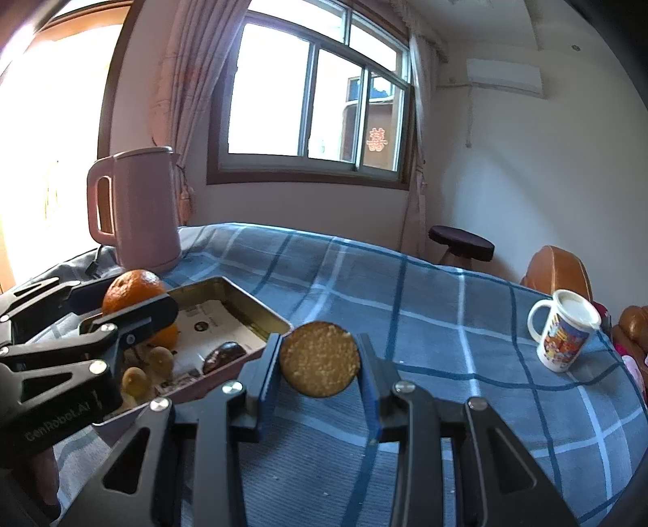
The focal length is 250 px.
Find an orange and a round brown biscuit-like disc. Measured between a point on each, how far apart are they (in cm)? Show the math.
Orange: at (136, 286), depth ≈ 11.1 cm
Round brown biscuit-like disc: at (318, 355), depth ≈ 10.0 cm
Gap in the image plane ≈ 10.5 cm
Depth gap = 11.1 - 10.0 = 1.1 cm
Straight-line distance = √(gap in the image plane² + depth gap²) = √(10.5² + 1.1²) = 10.6 cm
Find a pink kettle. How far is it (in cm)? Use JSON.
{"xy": [145, 238], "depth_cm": 36.1}
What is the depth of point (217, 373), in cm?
16.4
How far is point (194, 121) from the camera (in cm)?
79.2
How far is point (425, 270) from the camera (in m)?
0.38
